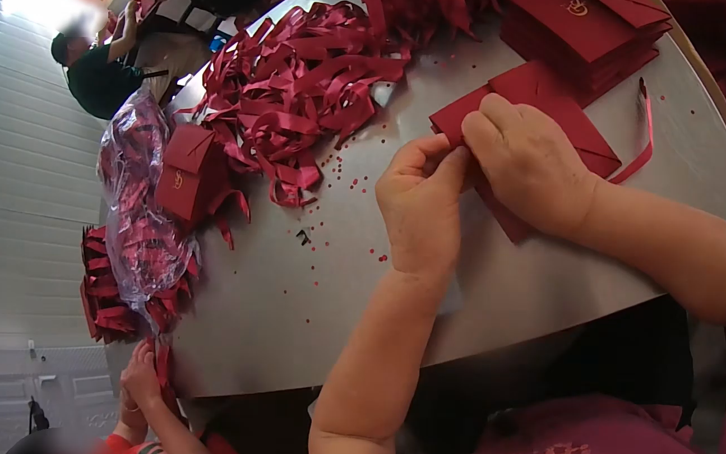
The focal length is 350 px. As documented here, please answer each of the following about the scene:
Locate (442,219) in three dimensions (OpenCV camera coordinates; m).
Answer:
(0.059, -0.006, 0.252)

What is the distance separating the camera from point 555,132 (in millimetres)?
227

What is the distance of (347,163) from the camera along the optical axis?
0.42 metres

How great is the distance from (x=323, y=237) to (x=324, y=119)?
0.15 meters

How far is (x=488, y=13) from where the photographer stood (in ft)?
1.14

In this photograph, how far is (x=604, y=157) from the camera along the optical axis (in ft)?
0.85

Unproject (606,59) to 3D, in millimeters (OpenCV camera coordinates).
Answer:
(227, -174, 247)

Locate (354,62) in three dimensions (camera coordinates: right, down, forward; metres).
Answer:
(-0.020, -0.218, 0.424)

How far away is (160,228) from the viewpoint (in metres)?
0.56

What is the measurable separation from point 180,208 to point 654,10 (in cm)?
69.1

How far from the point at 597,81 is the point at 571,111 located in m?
0.05

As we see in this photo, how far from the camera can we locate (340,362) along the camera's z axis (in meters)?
0.30

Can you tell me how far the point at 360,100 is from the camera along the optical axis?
1.314ft

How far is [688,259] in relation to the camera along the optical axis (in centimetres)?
17.5

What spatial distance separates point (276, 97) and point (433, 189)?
13.81 inches

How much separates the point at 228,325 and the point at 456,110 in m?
0.44

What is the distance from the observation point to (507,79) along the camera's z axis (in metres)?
0.29
